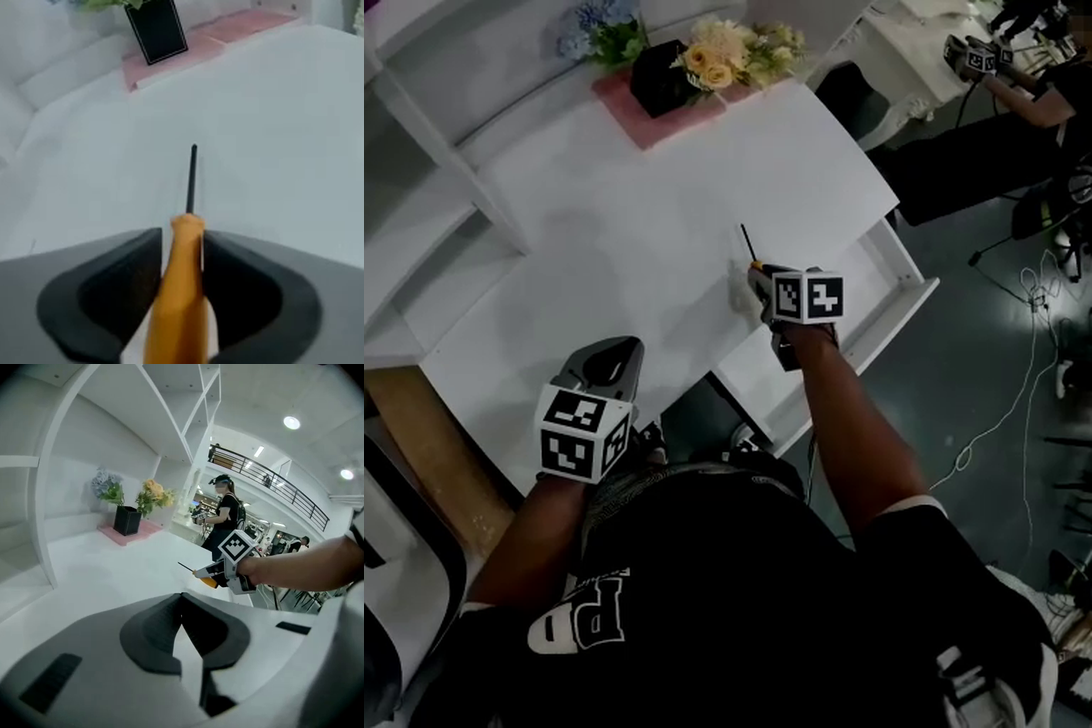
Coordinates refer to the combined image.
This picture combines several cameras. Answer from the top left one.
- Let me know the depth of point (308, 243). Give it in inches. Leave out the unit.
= 5
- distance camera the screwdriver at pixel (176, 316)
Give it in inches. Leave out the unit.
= 4
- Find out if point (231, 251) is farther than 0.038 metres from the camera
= Yes.
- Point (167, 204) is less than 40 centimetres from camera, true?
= Yes.
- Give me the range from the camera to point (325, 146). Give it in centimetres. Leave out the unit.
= 17
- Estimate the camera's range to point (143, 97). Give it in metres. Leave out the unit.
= 0.32
